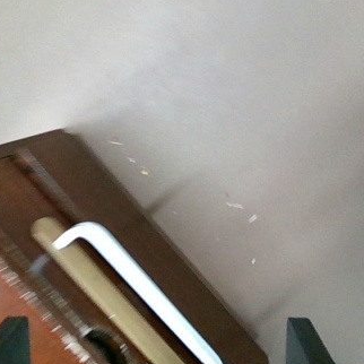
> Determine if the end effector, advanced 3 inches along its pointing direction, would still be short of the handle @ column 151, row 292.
yep
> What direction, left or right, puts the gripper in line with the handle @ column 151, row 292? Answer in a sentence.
In this image, the handle @ column 151, row 292 sits on the gripper's left.
